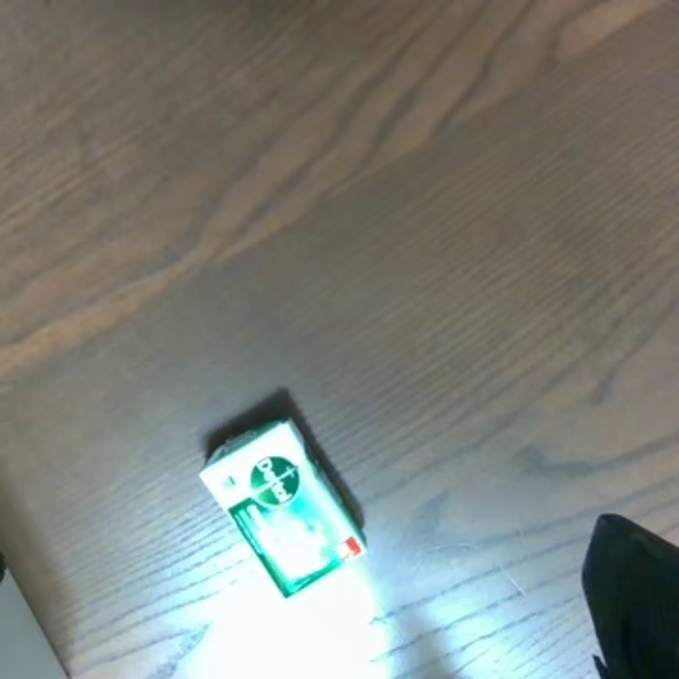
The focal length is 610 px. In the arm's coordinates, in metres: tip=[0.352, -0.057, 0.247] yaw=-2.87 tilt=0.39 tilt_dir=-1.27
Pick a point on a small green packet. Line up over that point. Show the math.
Small green packet: at (283, 495)
Spot straight below the gripper: (291, 381)
Gap right in the picture ≈ -0.004 m
Gap up in the picture ≈ -0.058 m
Picture right, in the arm's axes = (cos(yaw), sin(yaw)) = (cos(-2.87), sin(-2.87)) = (-0.963, -0.268)
Picture up, in the arm's axes = (-sin(yaw), cos(yaw)) = (0.268, -0.963)
Move = gap right × picture right + gap up × picture up = -0.004 × (-0.963, -0.268) + (-0.058) × (0.268, -0.963) = (-0.012, 0.057) m
Target = tip + move = (0.352, -0.057) + (-0.012, 0.057) = (0.340, 0.000) m
Distance to move = √((-0.012)² + 0.057²) = 0.058 m
Lined up to begin with (within 0.02 m)? 0.058 ≥ 0.02, so no
